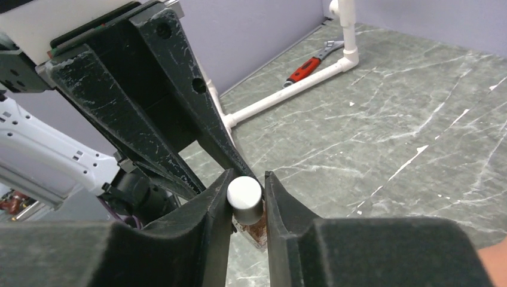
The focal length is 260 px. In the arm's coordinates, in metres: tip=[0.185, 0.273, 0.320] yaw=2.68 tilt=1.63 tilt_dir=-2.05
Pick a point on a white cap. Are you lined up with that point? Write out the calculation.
White cap: at (243, 189)
Going straight down, the gripper lands: below the picture
Gap right in the picture ≈ 0.007 m
Gap up in the picture ≈ -0.025 m (as if seen from straight overhead; perspective puts the point's pixel above the landing spot)
Picture right, in the arm's axes = (cos(yaw), sin(yaw)) = (cos(2.68), sin(2.68)) = (-0.895, 0.445)
Picture up, in the arm's axes = (-sin(yaw), cos(yaw)) = (-0.445, -0.895)
Move = gap right * picture right + gap up * picture up = 0.007 * (-0.895, 0.445) + (-0.025) * (-0.445, -0.895) = (0.005, 0.025) m
Target = tip + move = (0.185, 0.273) + (0.005, 0.025) = (0.190, 0.298) m
Distance to move = sqrt(0.005^2 + 0.025^2) = 0.025 m
Lined up (within 0.02 m)? 0.025 >= 0.02, so no
